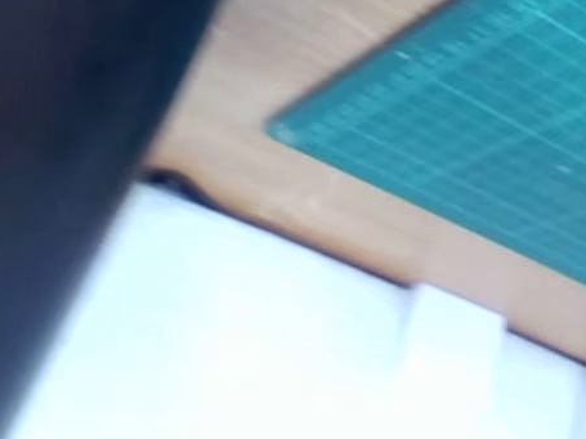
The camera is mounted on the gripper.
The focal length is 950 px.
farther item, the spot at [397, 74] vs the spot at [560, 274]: The spot at [560, 274].
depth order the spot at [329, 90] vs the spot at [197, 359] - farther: The spot at [197, 359].
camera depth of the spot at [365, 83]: 44.0 centimeters.
